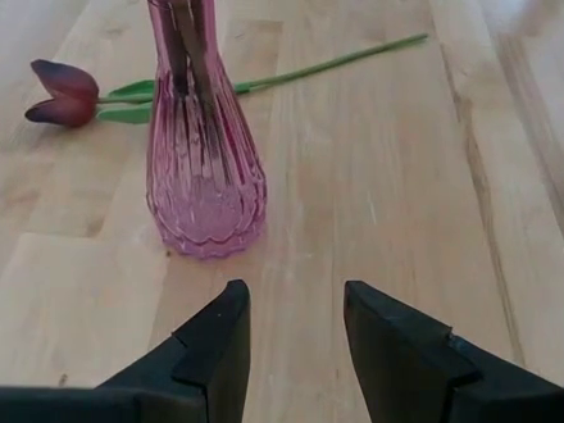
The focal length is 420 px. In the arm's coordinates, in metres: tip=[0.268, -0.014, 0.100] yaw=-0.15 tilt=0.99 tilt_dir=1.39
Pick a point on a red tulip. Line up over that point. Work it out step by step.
Red tulip: pixel (68, 109)
Where the gripper would land: (273, 411)
Offset right in the picture ~ -0.141 m
Offset up in the picture ~ 0.195 m
Picture right, in the arm's axes = (cos(yaw), sin(yaw)) = (cos(-0.15), sin(-0.15)) = (0.989, -0.149)
Picture up, in the arm's axes = (-sin(yaw), cos(yaw)) = (0.149, 0.989)
Move = offset right * picture right + offset up * picture up = -0.141 * (0.989, -0.149) + 0.195 * (0.149, 0.989) = (-0.110, 0.214) m
New position = tip + move = (0.268, -0.014) + (-0.110, 0.214) = (0.158, 0.200) m
Length of the move = sqrt((-0.110)**2 + 0.214**2) = 0.241 m
Lined up before moving (within 0.02 m)? 0.241 >= 0.02, so no
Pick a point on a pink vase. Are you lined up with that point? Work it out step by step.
Pink vase: pixel (205, 172)
Where the gripper would land: (273, 411)
Offset right in the picture ~ -0.035 m
Offset up in the picture ~ 0.096 m
Picture right, in the arm's axes = (cos(yaw), sin(yaw)) = (cos(-0.15), sin(-0.15)) = (0.989, -0.149)
Picture up, in the arm's axes = (-sin(yaw), cos(yaw)) = (0.149, 0.989)
Move = offset right * picture right + offset up * picture up = -0.035 * (0.989, -0.149) + 0.096 * (0.149, 0.989) = (-0.020, 0.100) m
New position = tip + move = (0.268, -0.014) + (-0.020, 0.100) = (0.248, 0.086) m
Length of the move = sqrt((-0.020)**2 + 0.100**2) = 0.102 m
Lined up (within 0.02 m)? 0.102 >= 0.02, so no
